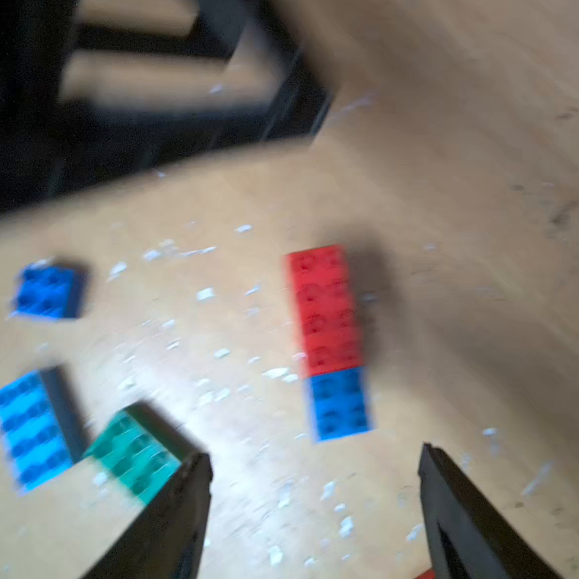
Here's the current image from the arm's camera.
how much do we shift the wrist sideways to center the fingers on the green brick at pixel x=128, y=450
Give it in centimetres. Answer in JSON. Use signs: + is right.
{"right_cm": -11.4}
Would the gripper still be short of the green brick at pixel x=128, y=450 after advancing 3cm in the direction it points? Answer in JSON.
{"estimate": true}
